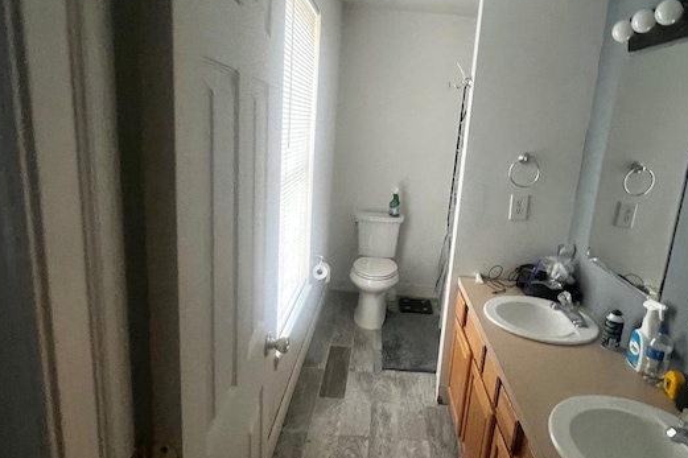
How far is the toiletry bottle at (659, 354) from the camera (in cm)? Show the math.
Endpoints: (665, 331), (651, 382)
True size ≈ 17.2 cm
Size in the image = √((665 − 651)² + (382 − 331)²) = 53 px
Focal length ≈ 430 px
Depth = focal length × true size ÷ size in the image = 430 × 17.2 ÷ 53 = 139.5 cm
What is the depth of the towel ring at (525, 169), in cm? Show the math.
Endpoints: (523, 152), (523, 189)
True size ≈ 18.8 cm
Size in the image = 189 − 152 = 37 px
Depth = focal length × true size ÷ size in the image = 430 × 18.8 ÷ 37 = 218.5 cm
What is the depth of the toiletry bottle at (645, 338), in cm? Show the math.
Endpoints: (659, 301), (632, 368)
True size ≈ 24.3 cm
Size in the image = √((659 − 632)² + (368 − 301)²) = 72 px
Depth = focal length × true size ÷ size in the image = 430 × 24.3 ÷ 72 = 145.1 cm
